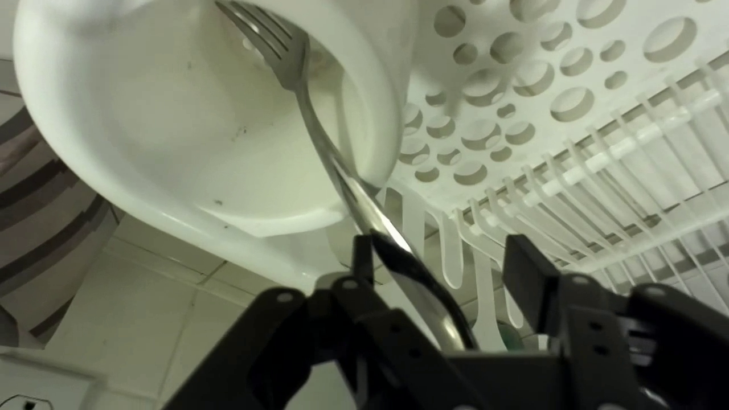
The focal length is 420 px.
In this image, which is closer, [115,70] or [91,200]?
[115,70]

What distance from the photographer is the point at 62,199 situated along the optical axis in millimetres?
238

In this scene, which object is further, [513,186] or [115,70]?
[513,186]

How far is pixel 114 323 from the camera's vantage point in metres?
0.365

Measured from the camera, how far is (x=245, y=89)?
0.220m

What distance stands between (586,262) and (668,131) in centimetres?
13.6

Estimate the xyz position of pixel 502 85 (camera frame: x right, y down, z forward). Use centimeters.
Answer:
(7.9, -7.1, 24.4)

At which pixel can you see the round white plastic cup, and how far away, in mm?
(148, 125), 171 mm

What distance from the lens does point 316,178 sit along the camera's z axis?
18.9 cm

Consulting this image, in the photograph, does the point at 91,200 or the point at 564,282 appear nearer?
the point at 564,282

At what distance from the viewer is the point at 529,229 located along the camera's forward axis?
313 millimetres

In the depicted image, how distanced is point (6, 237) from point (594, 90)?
1.046 ft

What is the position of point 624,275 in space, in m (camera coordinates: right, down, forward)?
(0.225, 0.059, 0.366)

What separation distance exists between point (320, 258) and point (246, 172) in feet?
0.182

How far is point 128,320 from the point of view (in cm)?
37.4

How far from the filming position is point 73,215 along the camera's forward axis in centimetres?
25.0

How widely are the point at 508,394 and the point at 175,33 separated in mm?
188

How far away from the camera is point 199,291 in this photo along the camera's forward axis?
1.416ft
